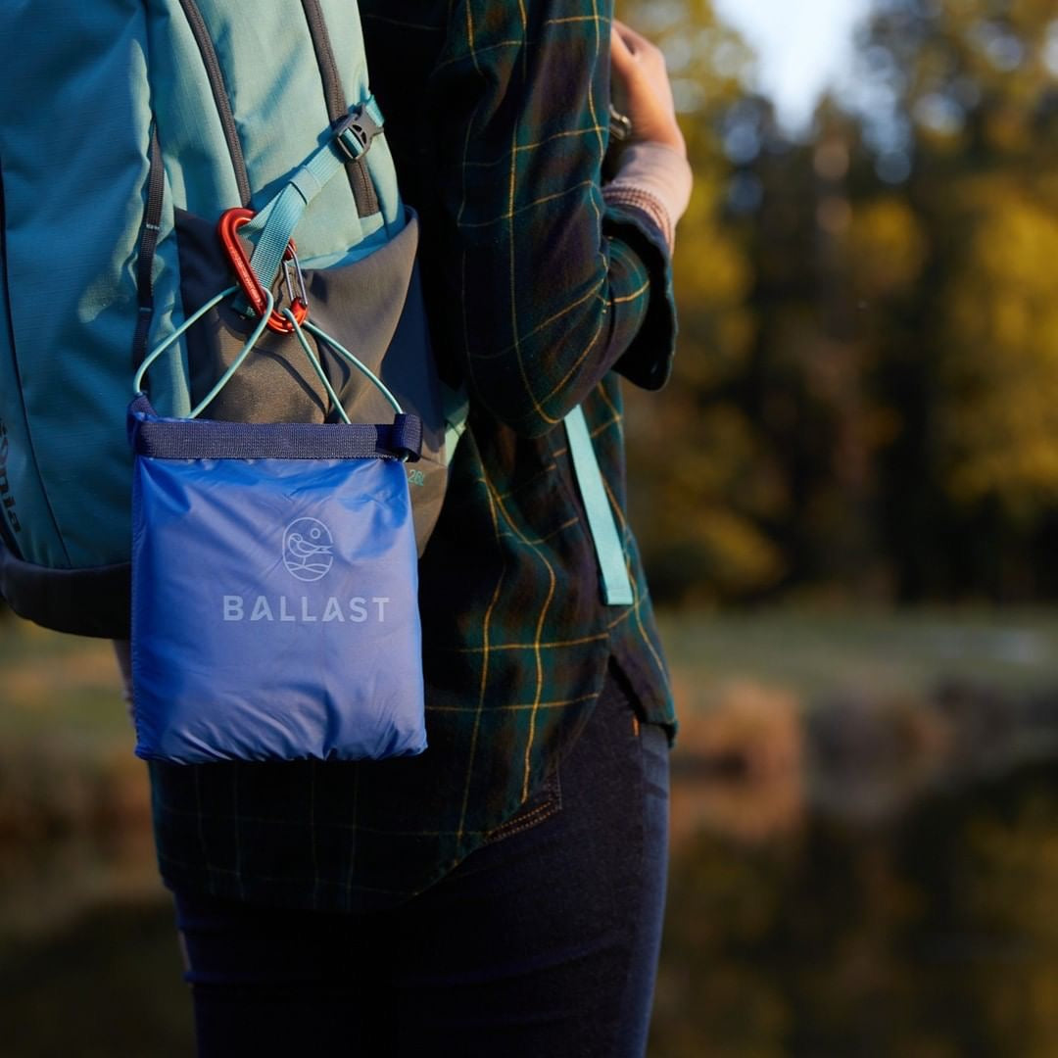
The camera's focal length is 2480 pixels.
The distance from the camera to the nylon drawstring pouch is 1.38m.
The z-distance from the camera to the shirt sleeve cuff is 1.60m.
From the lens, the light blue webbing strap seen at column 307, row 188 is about 1.44m away.
